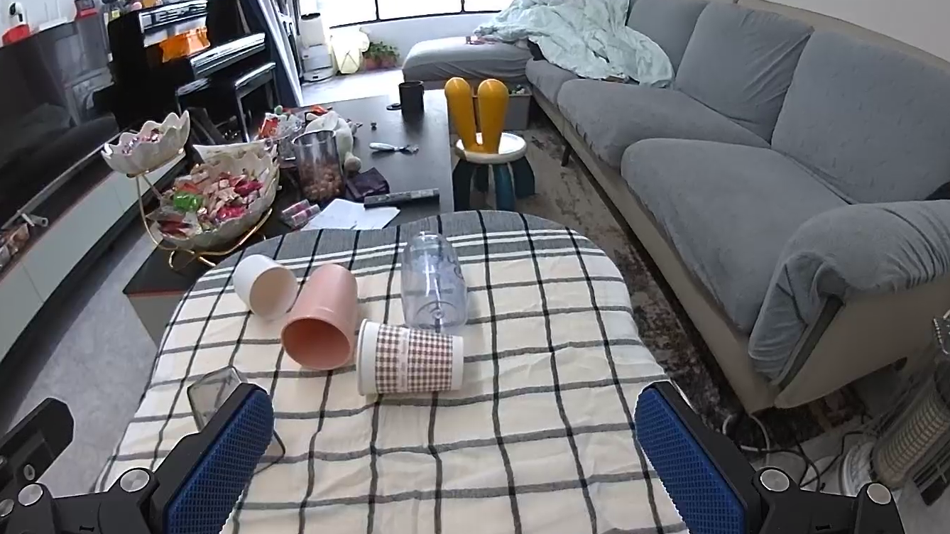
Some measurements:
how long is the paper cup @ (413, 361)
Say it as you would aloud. Nine centimetres.
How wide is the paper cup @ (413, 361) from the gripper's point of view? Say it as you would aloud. Six centimetres.
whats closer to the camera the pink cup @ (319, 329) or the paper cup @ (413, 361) The paper cup.
